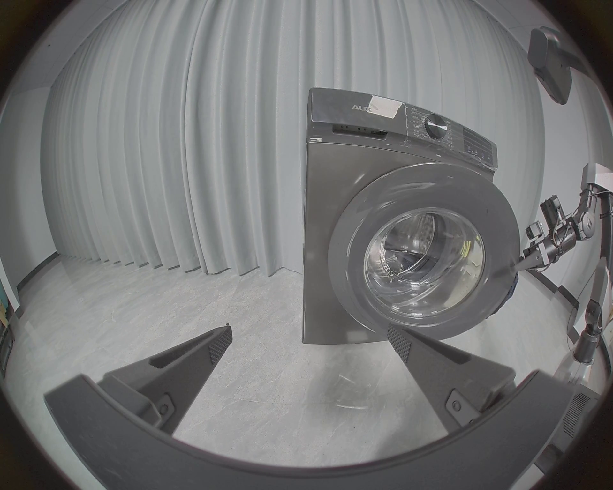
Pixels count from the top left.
Question: Estimate the distance between the camera and point (188,168). Round it.
Answer: 72cm

Question: From the camera's point of view, is point (191,144) or point (334,281) farther away?
Answer: point (191,144)

Question: Distance from camera: which is greater, point (218,290) or point (345,386)?
Answer: point (218,290)

